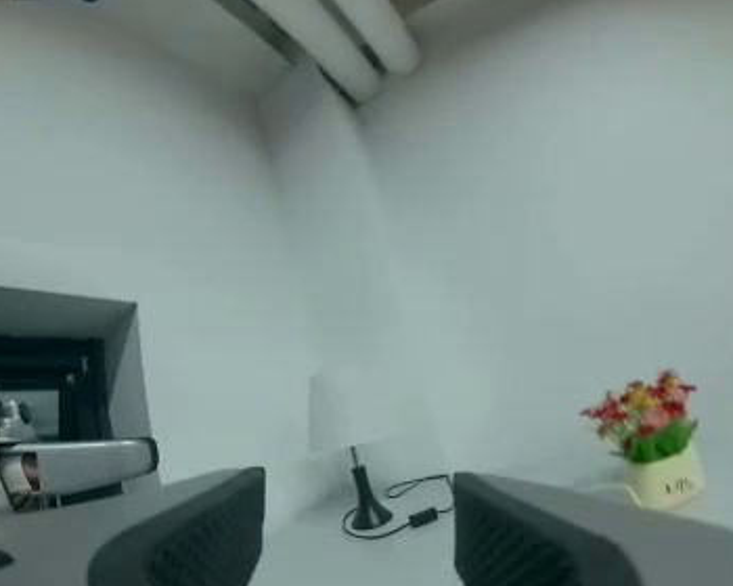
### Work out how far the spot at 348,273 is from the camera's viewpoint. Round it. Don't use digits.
One hundred eleven centimetres

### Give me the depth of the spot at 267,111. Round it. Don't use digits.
One hundred forty-eight centimetres

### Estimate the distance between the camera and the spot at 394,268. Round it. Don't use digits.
One hundred five centimetres

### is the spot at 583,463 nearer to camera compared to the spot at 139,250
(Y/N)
Y

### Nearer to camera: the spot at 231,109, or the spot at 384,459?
The spot at 384,459

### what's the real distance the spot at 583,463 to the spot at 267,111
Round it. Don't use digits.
One hundred eighty-eight centimetres

